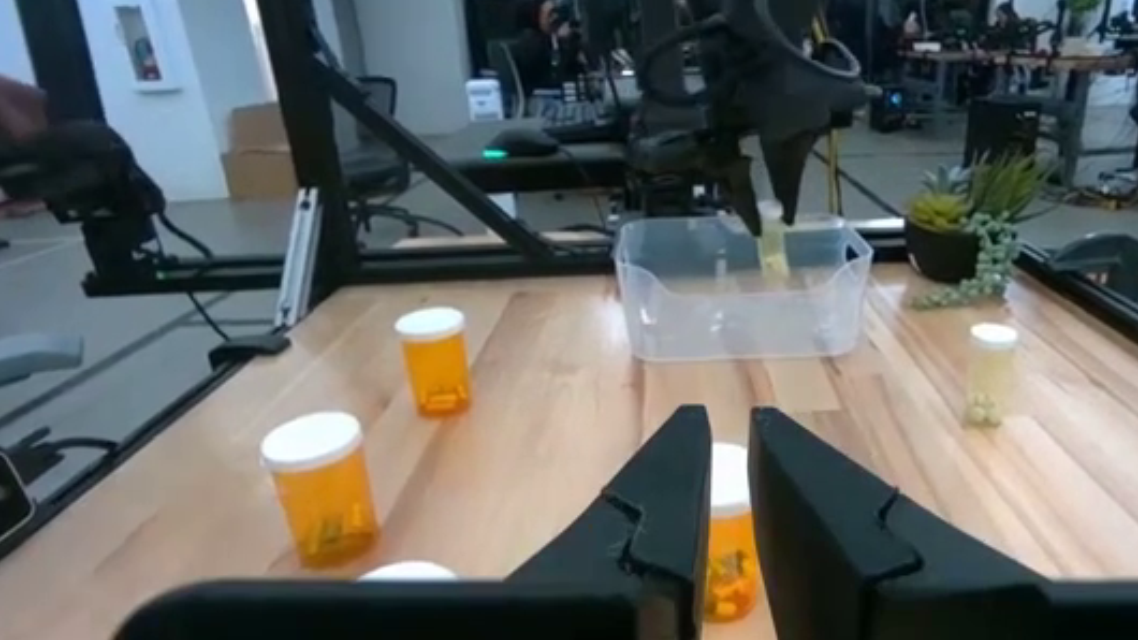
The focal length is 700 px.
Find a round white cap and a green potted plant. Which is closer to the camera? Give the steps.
Round white cap: at (310, 441), depth ≈ 33.2 cm
Green potted plant: at (1001, 187), depth ≈ 65.0 cm
Depths: 33.2 < 65.0
Answer: round white cap
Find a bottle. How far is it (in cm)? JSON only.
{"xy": [990, 338], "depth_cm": 42.4}
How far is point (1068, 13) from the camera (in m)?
3.812
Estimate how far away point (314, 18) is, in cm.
67.5
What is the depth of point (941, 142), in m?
4.370
